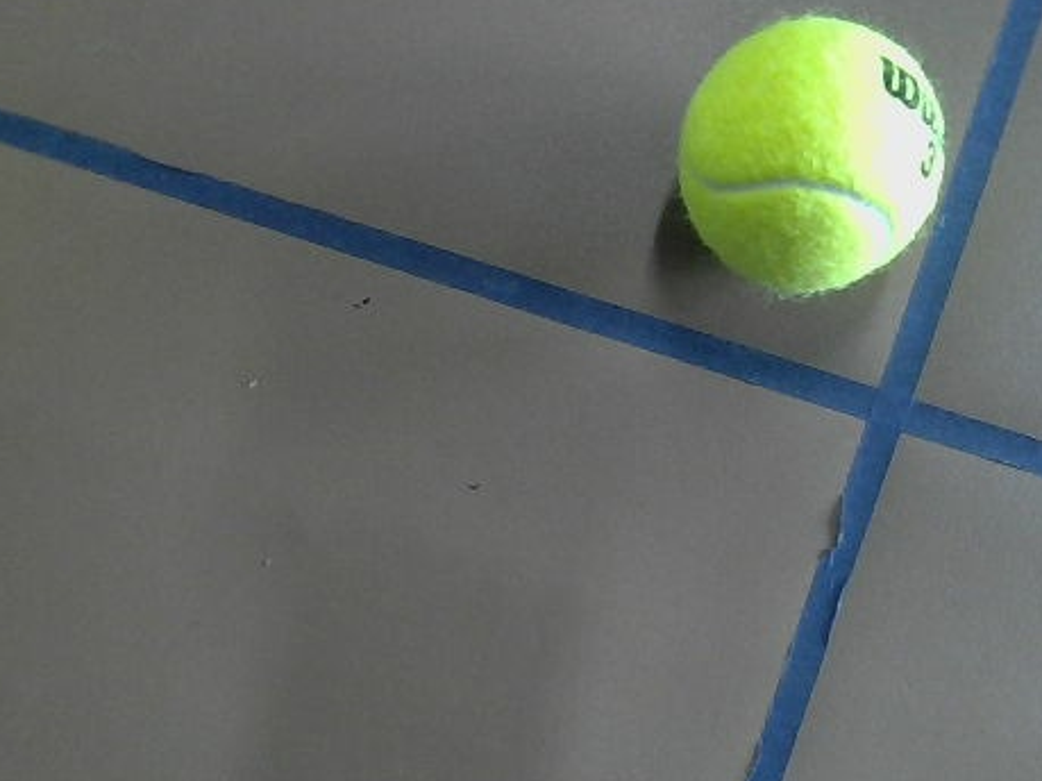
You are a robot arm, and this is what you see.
Input: What gripper opening do I need for the ball? In cm, please. Leave out the unit.
Output: 6.6
